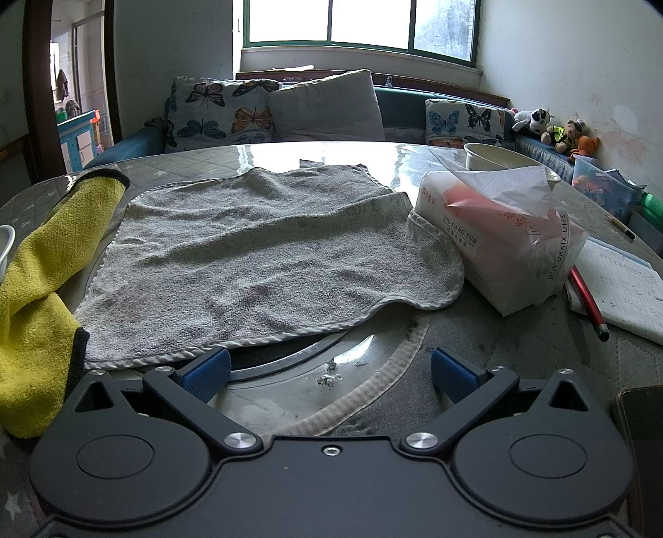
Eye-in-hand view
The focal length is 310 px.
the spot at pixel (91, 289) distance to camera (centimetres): 19
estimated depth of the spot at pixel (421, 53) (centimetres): 206
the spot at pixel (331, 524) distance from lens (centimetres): 4
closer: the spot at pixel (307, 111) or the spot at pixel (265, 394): spot at pixel (265, 394)
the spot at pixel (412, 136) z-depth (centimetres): 167
